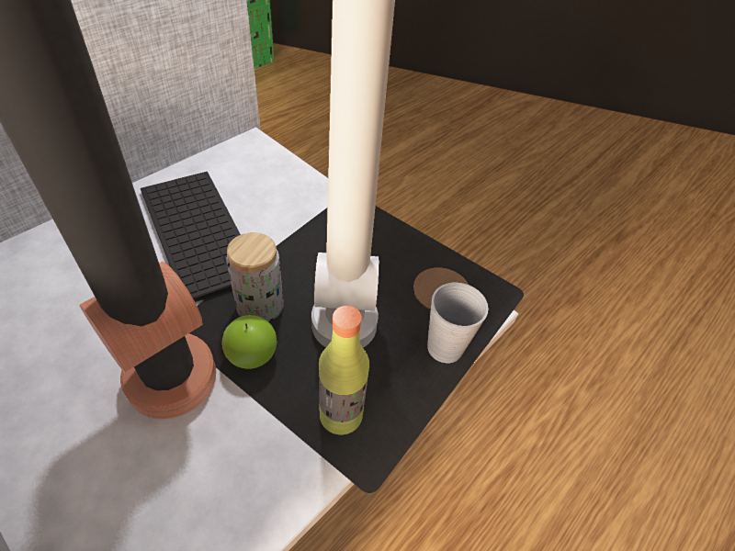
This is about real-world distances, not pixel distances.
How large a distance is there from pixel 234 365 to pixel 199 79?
0.568 meters

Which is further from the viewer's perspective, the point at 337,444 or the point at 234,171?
the point at 234,171

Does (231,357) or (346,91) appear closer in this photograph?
(346,91)

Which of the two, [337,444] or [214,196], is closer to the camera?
[337,444]

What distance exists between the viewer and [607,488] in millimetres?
1536

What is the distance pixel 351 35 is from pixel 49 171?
28.8cm

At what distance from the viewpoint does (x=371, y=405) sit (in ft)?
2.350

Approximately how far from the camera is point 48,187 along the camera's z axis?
39.6 centimetres

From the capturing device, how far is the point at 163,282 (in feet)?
1.835

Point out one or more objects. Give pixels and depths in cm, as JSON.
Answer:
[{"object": "bottle", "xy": [343, 374], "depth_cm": 57.2}, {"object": "keyboard", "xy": [193, 231], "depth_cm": 89.2}, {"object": "jar", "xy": [255, 275], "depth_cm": 70.3}, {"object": "cup", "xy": [457, 311], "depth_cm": 76.4}]

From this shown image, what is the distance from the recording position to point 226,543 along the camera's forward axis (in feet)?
1.941

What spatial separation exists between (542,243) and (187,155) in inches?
64.22

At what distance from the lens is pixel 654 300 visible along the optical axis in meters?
2.039

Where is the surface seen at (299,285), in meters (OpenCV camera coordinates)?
(-0.114, 0.016, 0.849)

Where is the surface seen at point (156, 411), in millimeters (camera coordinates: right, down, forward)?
(-277, 179, 663)

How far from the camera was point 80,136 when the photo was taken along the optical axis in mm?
368

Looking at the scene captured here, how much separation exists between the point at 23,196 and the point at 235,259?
0.440 meters

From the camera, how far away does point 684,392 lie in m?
1.771
